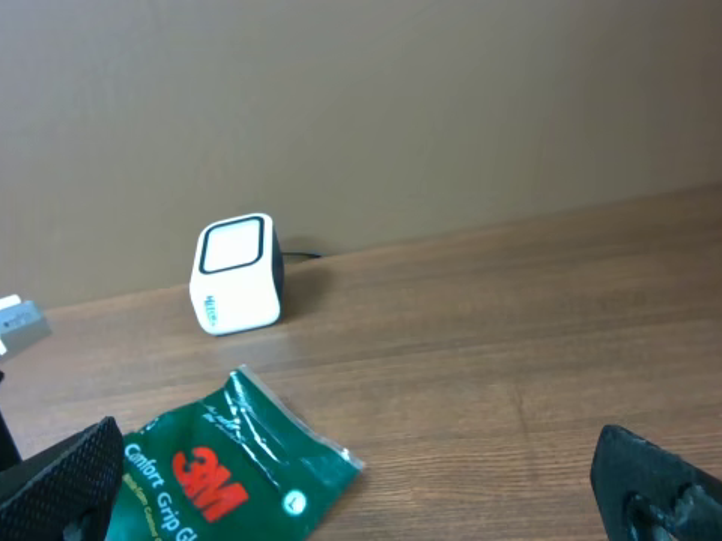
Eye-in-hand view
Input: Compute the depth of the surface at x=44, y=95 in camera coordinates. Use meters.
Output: Approximately 0.560 meters
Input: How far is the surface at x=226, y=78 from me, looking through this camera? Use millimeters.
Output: Approximately 544 millimeters
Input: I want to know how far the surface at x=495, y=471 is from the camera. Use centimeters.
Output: Approximately 29.7 centimeters
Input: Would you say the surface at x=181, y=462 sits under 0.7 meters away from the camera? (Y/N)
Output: Y
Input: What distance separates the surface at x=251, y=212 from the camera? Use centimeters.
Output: Approximately 61.9 centimeters
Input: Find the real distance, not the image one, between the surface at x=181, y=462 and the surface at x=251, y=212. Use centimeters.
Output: Approximately 35.5 centimeters
